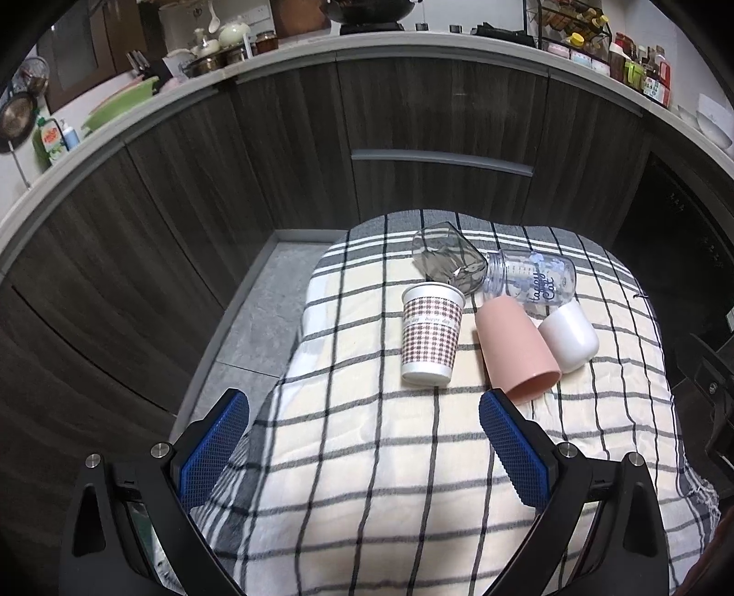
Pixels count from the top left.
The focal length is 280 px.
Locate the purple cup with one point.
This image doesn't seem to have a purple cup in it.

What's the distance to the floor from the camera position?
Approx. 39.3 in.

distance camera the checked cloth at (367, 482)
Approx. 9.4 in.

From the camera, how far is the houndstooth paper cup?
Approx. 10.6 in.

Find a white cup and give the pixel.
(570, 336)

